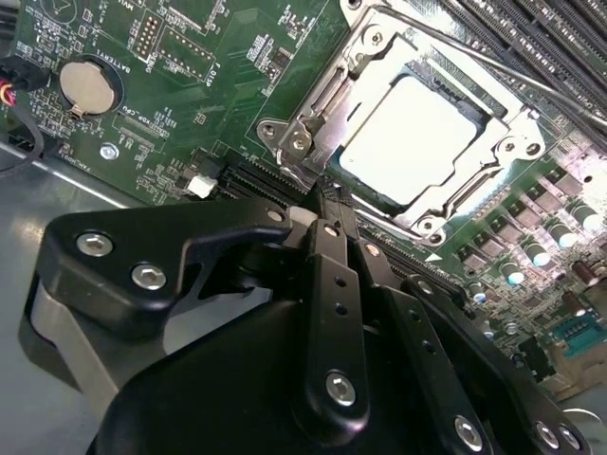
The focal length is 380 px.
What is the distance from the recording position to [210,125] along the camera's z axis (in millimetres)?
153

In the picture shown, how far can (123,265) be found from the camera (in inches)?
2.74

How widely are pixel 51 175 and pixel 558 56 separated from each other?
0.202m

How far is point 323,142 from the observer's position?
0.485 feet

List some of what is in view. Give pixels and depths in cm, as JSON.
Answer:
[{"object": "thin locking lever", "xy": [494, 63], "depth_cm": 13.5}, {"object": "cpu cover", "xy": [313, 104], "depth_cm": 14.1}, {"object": "round coin battery", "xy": [88, 83], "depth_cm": 13.9}]

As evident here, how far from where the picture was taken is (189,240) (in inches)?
3.31

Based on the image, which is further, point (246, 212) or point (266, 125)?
point (266, 125)

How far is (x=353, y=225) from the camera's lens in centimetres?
13.6

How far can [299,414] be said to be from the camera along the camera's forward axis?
0.061 meters

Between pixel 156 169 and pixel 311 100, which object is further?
pixel 156 169

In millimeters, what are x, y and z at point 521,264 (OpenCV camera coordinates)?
(110, 20, 188)

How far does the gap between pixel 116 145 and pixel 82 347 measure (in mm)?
116

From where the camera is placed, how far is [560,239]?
0.169 meters

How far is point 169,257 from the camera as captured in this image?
0.077 m

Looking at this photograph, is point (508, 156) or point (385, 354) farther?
point (508, 156)

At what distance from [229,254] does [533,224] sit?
0.145m

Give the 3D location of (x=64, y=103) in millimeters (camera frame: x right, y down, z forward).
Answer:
(-95, -49, 148)

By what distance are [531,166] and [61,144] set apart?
20.0 centimetres
